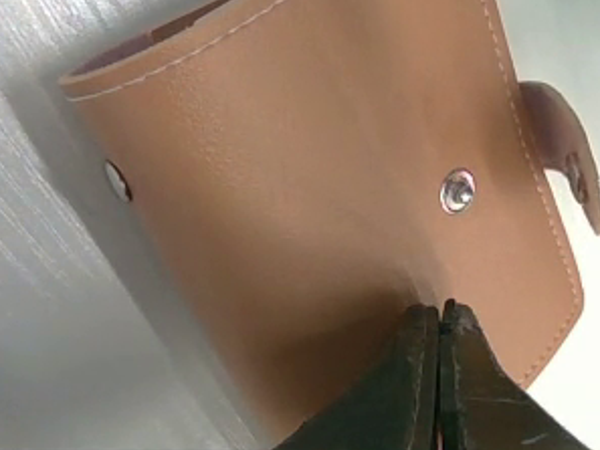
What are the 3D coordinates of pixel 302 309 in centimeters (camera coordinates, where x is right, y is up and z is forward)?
(0.1, -1.4, 13.3)

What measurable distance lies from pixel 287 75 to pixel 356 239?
3.1cm

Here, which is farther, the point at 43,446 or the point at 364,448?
the point at 43,446

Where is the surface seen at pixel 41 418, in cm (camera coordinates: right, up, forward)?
(-4.0, -3.0, 13.1)

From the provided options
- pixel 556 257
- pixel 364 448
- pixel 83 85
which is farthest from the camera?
pixel 556 257

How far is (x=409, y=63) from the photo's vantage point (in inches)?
5.36

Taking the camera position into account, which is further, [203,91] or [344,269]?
[344,269]

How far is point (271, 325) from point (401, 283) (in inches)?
1.05

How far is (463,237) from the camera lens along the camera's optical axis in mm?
151

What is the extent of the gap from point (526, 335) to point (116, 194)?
9.0 centimetres

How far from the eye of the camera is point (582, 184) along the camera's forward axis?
0.521 feet

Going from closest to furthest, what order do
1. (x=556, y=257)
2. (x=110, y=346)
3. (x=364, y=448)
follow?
(x=364, y=448), (x=110, y=346), (x=556, y=257)

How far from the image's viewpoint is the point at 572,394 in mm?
209

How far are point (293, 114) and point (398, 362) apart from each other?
4.2cm

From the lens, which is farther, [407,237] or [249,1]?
[407,237]

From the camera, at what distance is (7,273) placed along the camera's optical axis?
125 mm

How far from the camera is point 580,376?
8.26 inches

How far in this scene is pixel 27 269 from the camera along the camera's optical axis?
4.97 inches

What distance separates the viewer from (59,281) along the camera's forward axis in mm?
129

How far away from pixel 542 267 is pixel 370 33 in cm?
6.9

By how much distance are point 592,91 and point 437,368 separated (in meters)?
0.117

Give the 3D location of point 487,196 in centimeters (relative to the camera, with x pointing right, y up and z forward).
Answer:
(3.7, 0.6, 15.4)

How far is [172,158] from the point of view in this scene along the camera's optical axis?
0.384ft
